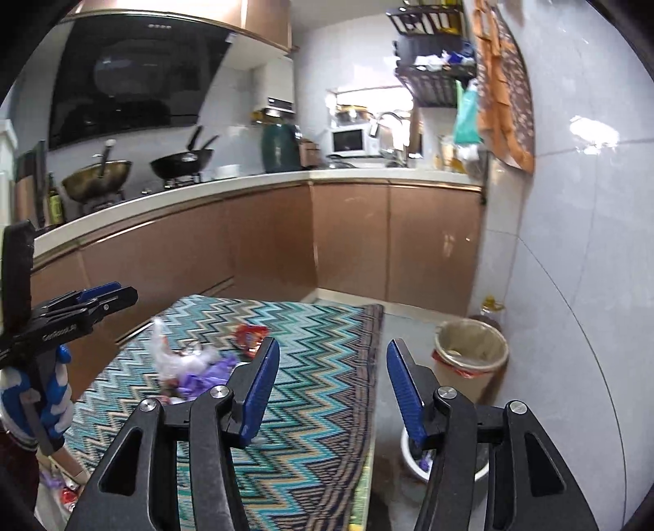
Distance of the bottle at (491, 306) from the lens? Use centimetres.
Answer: approximately 84.6 cm
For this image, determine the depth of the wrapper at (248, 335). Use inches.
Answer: approximately 18.8 in
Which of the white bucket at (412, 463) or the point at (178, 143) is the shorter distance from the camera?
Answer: the white bucket at (412, 463)
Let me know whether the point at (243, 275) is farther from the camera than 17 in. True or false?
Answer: true
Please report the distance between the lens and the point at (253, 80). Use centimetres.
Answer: approximately 135.2 cm
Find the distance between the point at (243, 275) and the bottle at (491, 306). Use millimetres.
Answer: approximately 1030 mm
